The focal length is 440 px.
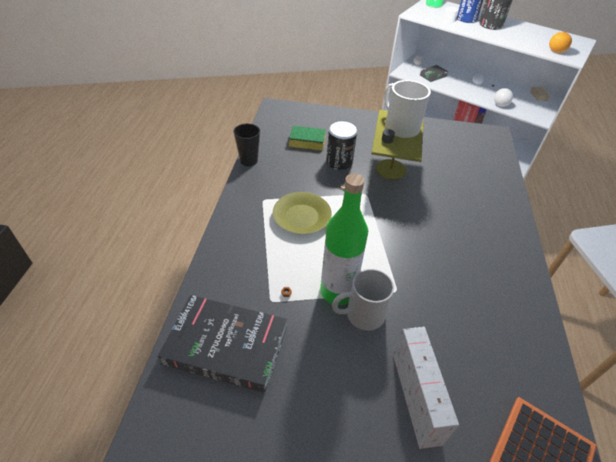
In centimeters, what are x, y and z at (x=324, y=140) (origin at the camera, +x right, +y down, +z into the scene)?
(4.8, -26.1, 126.9)

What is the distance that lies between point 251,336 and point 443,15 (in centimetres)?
143.9

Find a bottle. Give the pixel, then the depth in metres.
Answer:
(344, 242), 0.760 metres

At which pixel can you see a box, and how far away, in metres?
(424, 389), 0.684 metres

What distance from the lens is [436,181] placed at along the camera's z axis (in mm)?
1178

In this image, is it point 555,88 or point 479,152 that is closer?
point 479,152

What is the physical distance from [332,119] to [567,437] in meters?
0.999

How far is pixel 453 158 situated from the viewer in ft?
4.104

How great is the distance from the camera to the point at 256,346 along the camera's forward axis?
0.793m

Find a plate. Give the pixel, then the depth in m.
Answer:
(302, 212), 1.069 m

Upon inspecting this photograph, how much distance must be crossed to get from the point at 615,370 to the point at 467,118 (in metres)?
1.161

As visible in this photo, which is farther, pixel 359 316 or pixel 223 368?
pixel 359 316

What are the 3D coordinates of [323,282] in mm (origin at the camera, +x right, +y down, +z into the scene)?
(30, 102, 878)

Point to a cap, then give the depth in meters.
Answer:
[388,135], 1.064 meters

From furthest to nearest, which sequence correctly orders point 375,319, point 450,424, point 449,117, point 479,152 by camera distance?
point 449,117 > point 479,152 > point 375,319 > point 450,424

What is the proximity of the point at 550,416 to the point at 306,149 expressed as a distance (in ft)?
2.795

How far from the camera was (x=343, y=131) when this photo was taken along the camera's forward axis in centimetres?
112.8

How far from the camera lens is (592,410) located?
5.317 ft

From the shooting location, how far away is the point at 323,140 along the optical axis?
48.51 inches

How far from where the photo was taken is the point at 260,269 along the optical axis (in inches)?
37.44

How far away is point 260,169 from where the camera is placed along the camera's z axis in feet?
3.876
